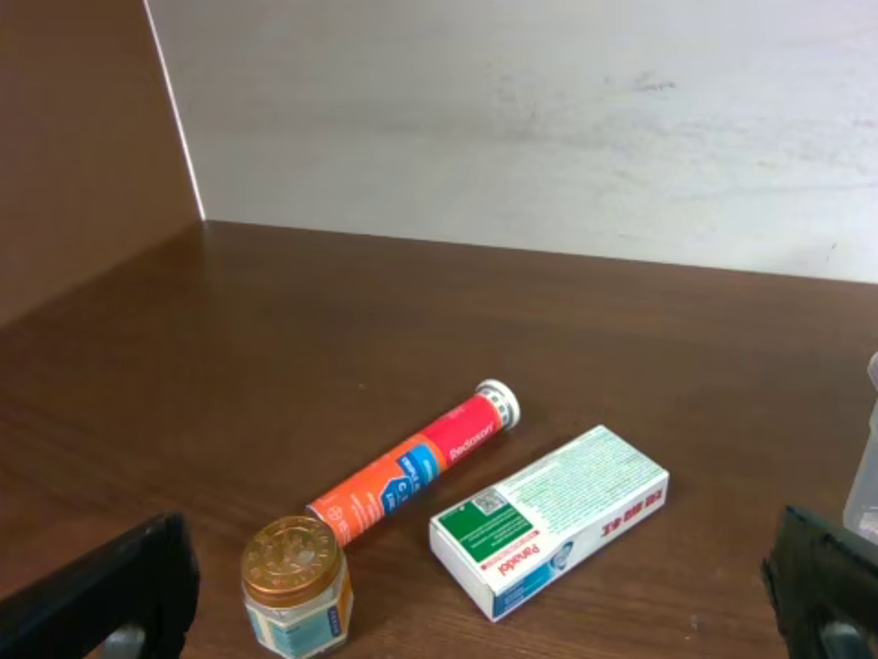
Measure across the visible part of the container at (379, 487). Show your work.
Real size ~ 2.6 cm
Edges: (404, 442), (431, 481)
Size in pixels = sqrt((431 - 404)**2 + (481 - 442)**2) = 47 px
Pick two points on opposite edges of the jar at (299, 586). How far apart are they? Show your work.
Real size ~ 4.0 cm
Edges: (246, 598), (347, 576)
Size in pixels = sqrt((347 - 246)**2 + (598 - 576)**2) = 103 px
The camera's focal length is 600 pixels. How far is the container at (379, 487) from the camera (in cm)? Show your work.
Distance from the camera = focal length * real size / size in pixels = 600 * 2.6 / 47 = 33.2 cm
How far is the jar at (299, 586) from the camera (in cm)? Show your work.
Distance from the camera = focal length * real size / size in pixels = 600 * 4.0 / 103 = 23.3 cm
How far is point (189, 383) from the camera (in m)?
0.44
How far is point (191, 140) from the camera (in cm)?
69.9
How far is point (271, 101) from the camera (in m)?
0.65
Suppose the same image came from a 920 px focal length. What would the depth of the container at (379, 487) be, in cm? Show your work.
Distance from the camera = focal length * real size / size in pixels = 920 * 2.6 / 47 = 50.9 cm
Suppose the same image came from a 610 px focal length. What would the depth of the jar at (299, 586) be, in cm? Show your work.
Distance from the camera = focal length * real size / size in pixels = 610 * 4.0 / 103 = 23.7 cm
